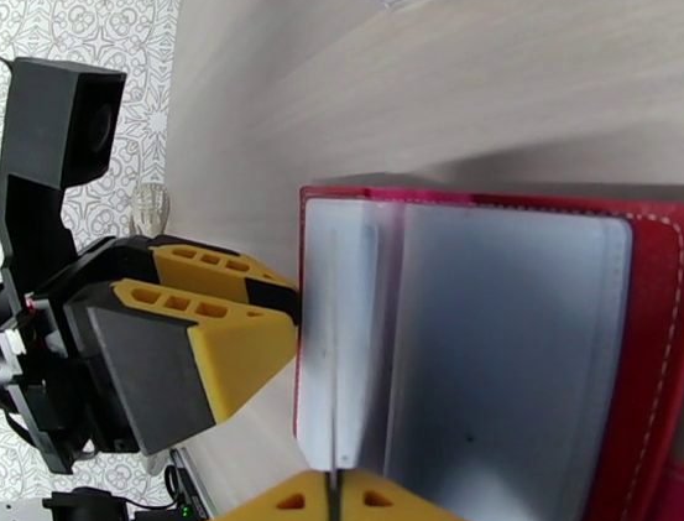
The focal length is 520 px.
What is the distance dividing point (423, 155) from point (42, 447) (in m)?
0.162

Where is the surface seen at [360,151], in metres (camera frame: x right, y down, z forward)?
(0.006, -0.035, 0.167)

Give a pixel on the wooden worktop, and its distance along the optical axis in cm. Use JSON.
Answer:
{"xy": [617, 89], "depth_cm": 8.0}

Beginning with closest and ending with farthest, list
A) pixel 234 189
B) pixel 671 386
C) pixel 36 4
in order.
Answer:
pixel 671 386
pixel 234 189
pixel 36 4

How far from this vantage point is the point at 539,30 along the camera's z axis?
0.095 meters

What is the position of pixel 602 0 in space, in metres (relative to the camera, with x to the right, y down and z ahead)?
(0.050, -0.048, 0.079)

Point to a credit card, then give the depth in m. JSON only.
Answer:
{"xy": [333, 436], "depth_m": 0.162}

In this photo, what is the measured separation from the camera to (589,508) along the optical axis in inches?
2.94

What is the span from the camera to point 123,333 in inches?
5.91

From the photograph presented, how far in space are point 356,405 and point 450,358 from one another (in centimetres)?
4.7

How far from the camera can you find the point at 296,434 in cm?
20.4

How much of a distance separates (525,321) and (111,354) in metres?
0.125

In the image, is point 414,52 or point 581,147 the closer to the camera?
point 581,147

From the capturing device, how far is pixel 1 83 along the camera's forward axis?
0.589 metres

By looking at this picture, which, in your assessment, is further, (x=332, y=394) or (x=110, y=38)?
(x=110, y=38)

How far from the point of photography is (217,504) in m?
0.383

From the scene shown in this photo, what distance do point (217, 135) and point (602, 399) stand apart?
328 mm

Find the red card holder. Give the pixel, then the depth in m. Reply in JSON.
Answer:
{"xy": [661, 324], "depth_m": 0.067}

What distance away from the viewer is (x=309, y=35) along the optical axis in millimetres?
206

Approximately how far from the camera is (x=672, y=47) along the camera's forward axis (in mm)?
68
